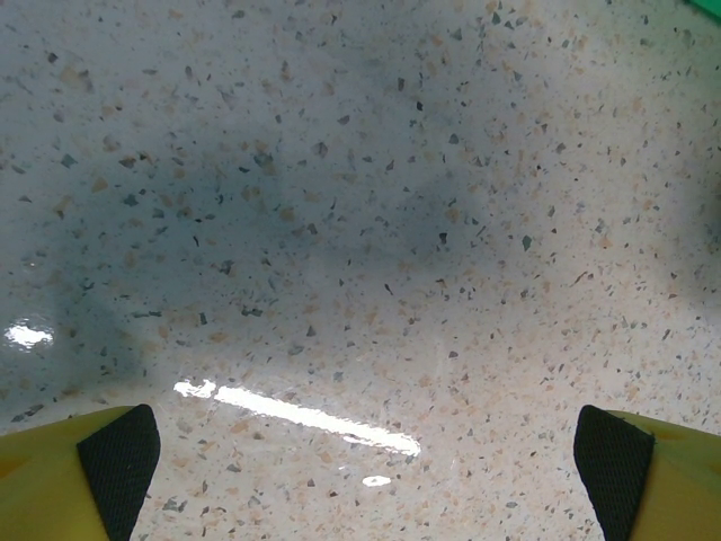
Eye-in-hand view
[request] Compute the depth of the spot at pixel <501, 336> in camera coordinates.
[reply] 13.5 cm
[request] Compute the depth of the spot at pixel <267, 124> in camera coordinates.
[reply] 10.2 cm
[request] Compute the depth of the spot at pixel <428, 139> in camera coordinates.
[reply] 11.4 cm
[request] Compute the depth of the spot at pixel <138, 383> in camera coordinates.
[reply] 10.6 cm
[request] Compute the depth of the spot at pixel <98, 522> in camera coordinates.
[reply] 7.5 cm
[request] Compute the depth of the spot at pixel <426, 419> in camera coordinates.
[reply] 13.3 cm
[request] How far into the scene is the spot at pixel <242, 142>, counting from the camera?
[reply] 10.1 cm
